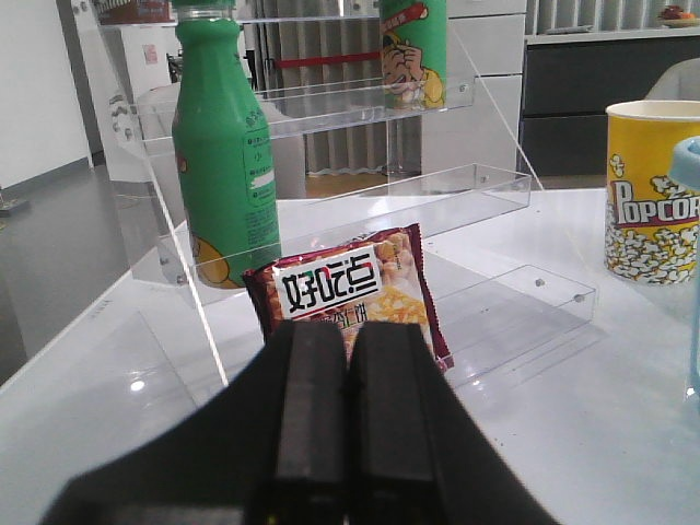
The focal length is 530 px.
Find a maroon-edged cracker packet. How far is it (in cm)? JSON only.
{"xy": [356, 289], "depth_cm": 37.9}
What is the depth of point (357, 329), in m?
0.378
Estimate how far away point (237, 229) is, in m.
0.373
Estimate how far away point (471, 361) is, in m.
0.459
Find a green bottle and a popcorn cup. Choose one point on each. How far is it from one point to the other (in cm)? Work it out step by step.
Green bottle: pixel (224, 164), depth: about 35.7 cm
Popcorn cup: pixel (651, 191), depth: about 53.2 cm
Difference across the image: about 37.9 cm
Depth difference = 53.2 - 35.7 = 17.5 cm
Distance = sqrt(difference across the image^2 + depth difference^2) = sqrt(37.9^2 + 17.5^2) = 41.7 cm
